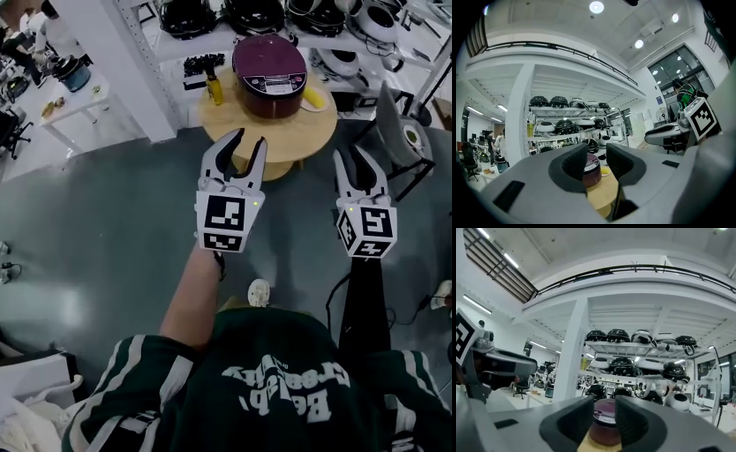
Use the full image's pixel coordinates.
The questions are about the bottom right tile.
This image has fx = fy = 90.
The depth of the cooker @ (605, 427) is 0.3 m.
The depth at pixel (591, 388) is 1.2 m.
Pixel (626, 321) has a depth from the camera of 2.3 m.
Pixel (599, 385) and the cooker @ (605, 427) sit about 1.0 m from each other.
The real-world distance between pixel (622, 344) and pixel (576, 286) is approximately 1.4 m.
From the camera, pixel (684, 332) is more distant than pixel (622, 344) by 0.9 m.
The image puts pixel (576, 286) at a depth of 1.6 m.
Going straight from pixel (684, 332) to pixel (626, 321) covers 1.9 m.
